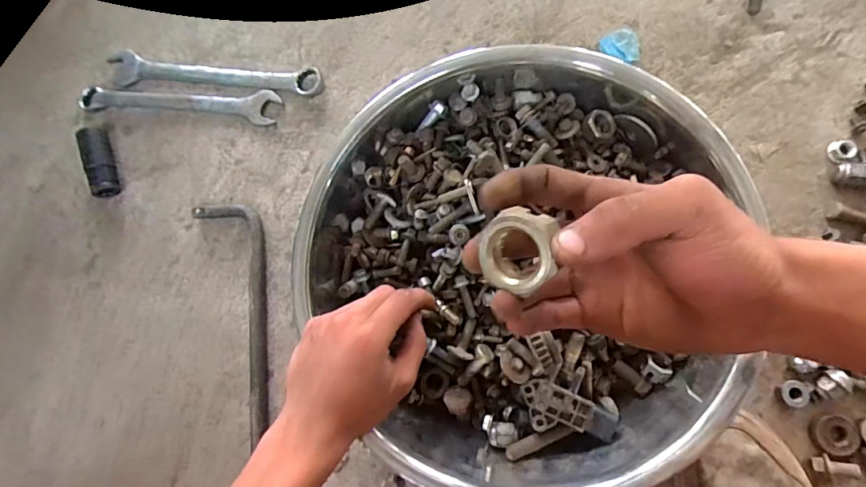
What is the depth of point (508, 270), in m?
0.196
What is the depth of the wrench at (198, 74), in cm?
52.2
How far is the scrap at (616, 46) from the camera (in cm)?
48.5
